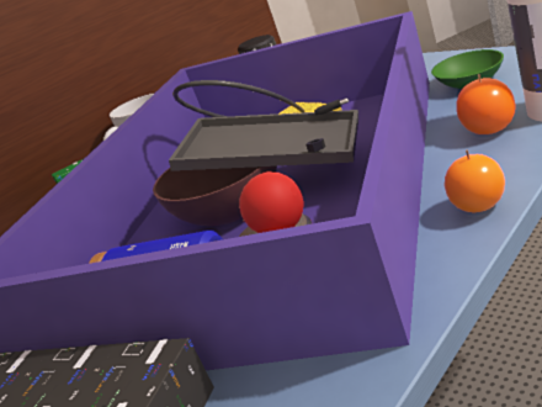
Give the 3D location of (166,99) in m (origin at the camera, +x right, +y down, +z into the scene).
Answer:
(-0.159, -0.162, 1.026)

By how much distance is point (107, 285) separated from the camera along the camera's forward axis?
0.56 meters

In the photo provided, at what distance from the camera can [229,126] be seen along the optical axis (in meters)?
0.88

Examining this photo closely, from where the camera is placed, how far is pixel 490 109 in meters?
0.75

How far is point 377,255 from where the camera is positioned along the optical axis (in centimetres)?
48.5

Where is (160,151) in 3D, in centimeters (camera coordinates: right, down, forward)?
(-16.0, -7.8, 98.4)

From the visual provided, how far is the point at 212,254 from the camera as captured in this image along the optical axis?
0.52m

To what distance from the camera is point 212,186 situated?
890 mm

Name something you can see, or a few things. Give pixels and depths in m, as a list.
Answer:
- tray (267, 141): 0.822 m
- bottle (541, 5): 0.696 m

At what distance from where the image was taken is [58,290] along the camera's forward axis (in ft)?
1.90

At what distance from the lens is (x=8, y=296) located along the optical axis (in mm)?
597

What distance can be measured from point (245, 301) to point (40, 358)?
0.19 metres
